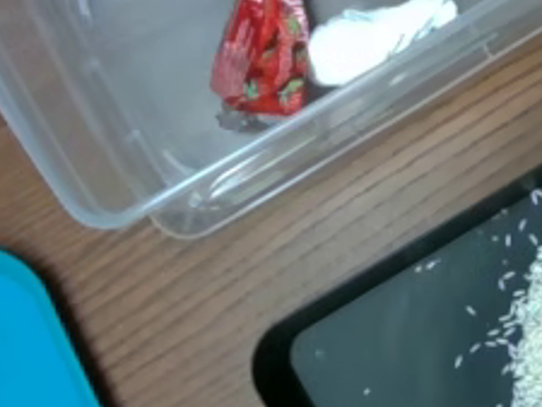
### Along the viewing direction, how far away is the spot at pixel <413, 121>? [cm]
Its depth is about 42.8 centimetres.

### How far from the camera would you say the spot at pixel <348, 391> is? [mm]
Estimated at 428 millimetres.

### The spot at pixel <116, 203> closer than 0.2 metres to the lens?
nope

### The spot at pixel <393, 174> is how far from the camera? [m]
0.430 metres from the camera.

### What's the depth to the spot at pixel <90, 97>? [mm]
Estimated at 465 millimetres.

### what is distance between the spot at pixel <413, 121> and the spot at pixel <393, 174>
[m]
approx 0.031 metres

